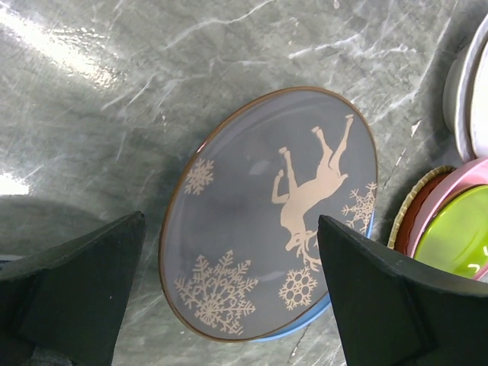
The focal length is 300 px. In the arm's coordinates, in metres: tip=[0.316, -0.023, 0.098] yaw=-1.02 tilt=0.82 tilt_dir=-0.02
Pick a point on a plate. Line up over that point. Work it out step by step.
Plate: at (267, 214)
Where the gripper would land: (195, 198)
Error right in the picture ≈ 0.066 m
Error up in the picture ≈ -0.025 m
Picture right, in the arm's axes = (cos(yaw), sin(yaw)) = (cos(-1.02), sin(-1.02)) = (0.523, -0.852)
Picture up, in the arm's axes = (-sin(yaw), cos(yaw)) = (0.852, 0.523)
Move = error right · picture right + error up · picture up = 0.066 · (0.523, -0.852) + (-0.025) · (0.852, 0.523) = (0.013, -0.069) m
Target = tip + move = (0.316, -0.023) + (0.013, -0.069) = (0.329, -0.092) m
Length of the move = √(0.013² + (-0.069)²) = 0.070 m
Lined up to begin with (within 0.02 m)? 0.070 ≥ 0.02, so no
